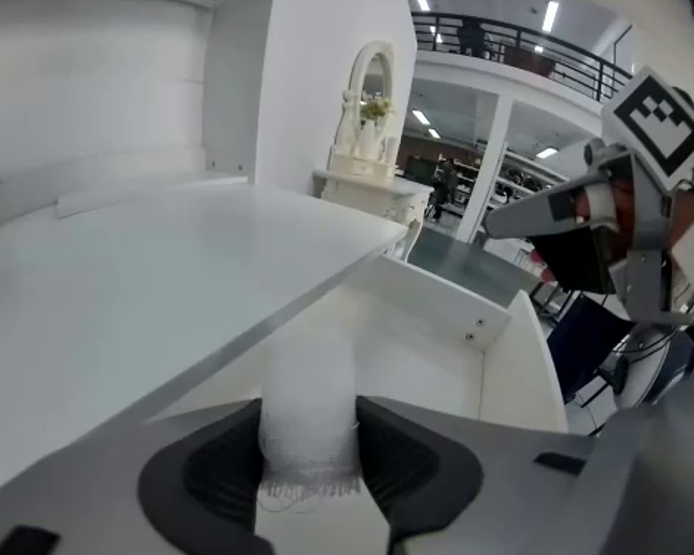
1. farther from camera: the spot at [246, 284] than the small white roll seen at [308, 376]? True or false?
True
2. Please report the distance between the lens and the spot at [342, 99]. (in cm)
101.8cm
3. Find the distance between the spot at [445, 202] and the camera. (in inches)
208.3in
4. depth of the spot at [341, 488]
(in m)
0.069m
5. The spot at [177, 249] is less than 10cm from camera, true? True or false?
False
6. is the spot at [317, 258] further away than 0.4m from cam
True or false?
False
